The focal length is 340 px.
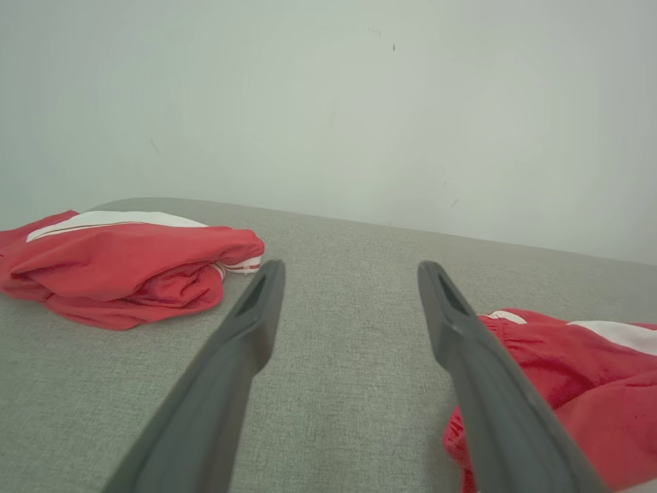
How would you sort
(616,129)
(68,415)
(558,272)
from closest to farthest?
(68,415) → (558,272) → (616,129)

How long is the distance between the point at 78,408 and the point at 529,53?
728 mm

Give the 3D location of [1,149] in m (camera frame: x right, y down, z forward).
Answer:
(-0.629, -0.186, 0.627)

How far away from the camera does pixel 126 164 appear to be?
25.06 inches

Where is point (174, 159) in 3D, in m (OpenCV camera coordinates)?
(-0.289, -0.163, 0.630)

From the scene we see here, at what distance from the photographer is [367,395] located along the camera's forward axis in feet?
0.75

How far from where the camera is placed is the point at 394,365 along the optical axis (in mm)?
250

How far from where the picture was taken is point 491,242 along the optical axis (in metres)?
0.48

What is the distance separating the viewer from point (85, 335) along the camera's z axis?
0.816ft

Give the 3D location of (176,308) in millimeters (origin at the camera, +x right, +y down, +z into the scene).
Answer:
(-116, 47, 260)

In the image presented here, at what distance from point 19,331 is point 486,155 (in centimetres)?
68.4

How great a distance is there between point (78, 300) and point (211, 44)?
0.47 m

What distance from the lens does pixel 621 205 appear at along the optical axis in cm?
65.7

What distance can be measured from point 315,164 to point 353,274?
343 millimetres

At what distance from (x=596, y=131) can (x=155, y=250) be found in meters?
0.75

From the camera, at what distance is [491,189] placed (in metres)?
0.65

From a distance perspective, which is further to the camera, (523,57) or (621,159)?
(621,159)

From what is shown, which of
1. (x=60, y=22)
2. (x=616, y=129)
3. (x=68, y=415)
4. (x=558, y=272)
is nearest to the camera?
(x=68, y=415)

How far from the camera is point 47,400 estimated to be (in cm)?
20.6

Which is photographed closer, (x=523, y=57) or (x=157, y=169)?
(x=523, y=57)

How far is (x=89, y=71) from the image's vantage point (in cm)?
56.2

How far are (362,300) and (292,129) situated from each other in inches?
15.87

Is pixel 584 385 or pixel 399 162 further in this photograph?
pixel 399 162
